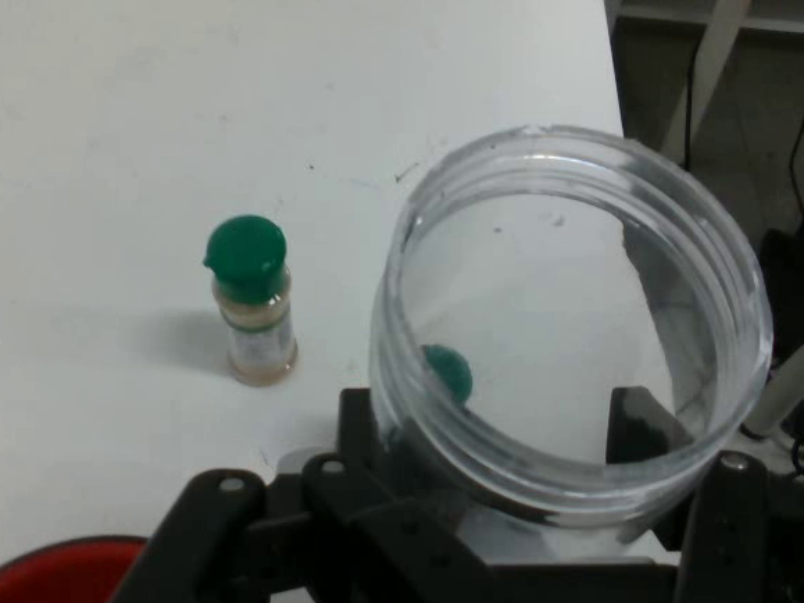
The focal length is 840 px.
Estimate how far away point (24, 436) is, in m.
0.437
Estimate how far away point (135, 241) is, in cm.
50.8
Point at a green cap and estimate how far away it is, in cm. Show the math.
Pixel: (246, 246)
Endpoints: (245, 216), (245, 302)
Apparent size = 302 − 216 = 86 px
Actual size ≈ 4.0 cm
Depth = focal length × actual size ÷ apparent size = 840 × 4.0 ÷ 86 = 39.1 cm
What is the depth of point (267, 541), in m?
0.134
